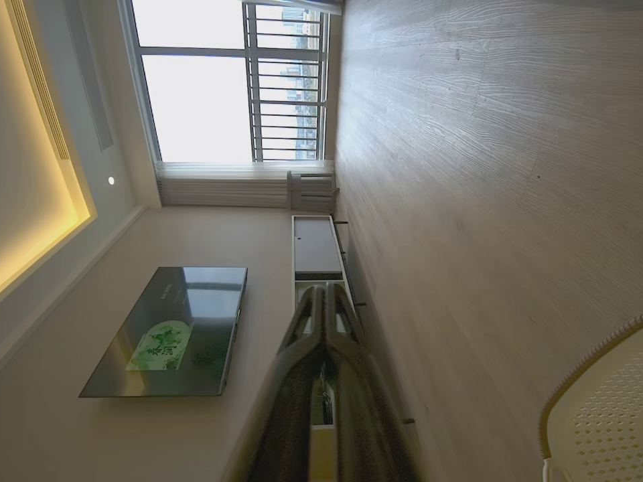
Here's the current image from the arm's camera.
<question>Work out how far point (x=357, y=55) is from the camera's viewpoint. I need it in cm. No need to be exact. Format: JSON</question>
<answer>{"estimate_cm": 239}</answer>
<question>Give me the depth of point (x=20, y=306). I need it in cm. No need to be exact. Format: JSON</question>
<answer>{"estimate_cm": 234}</answer>
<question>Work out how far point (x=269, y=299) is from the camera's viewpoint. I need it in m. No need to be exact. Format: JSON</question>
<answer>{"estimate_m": 2.45}</answer>
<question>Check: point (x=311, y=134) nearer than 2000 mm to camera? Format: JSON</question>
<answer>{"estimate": false}</answer>
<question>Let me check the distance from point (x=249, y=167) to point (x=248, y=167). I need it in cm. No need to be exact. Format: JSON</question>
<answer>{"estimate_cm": 2}</answer>
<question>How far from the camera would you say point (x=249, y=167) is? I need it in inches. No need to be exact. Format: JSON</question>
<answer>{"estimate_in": 154}</answer>
